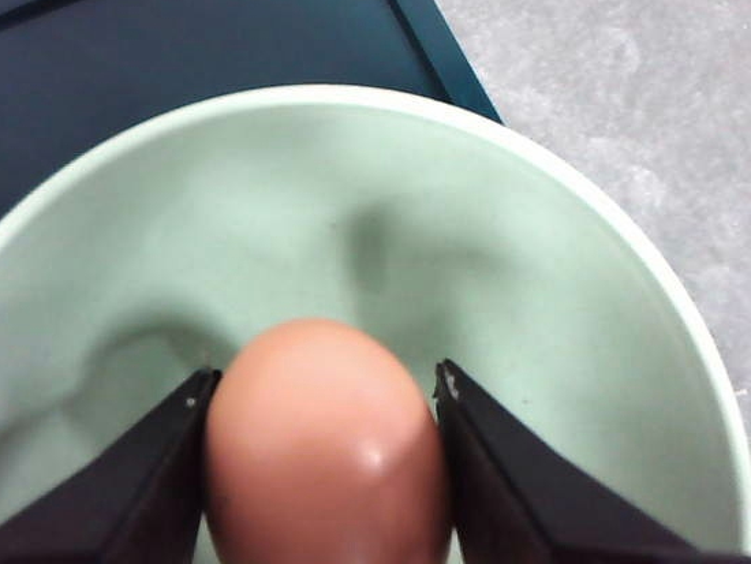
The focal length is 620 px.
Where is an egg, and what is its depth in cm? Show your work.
Pixel: (324, 455)
Edges: (205, 441), (440, 441)
Span in pixels = 440 − 205 = 235 px
Actual span ≈ 4.0 cm
Depth = focal length × actual span ÷ span in pixels = 620 × 4.0 ÷ 235 = 10.6 cm
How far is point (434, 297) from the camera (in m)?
0.142
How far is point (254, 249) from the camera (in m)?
0.134
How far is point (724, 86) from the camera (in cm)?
18.7
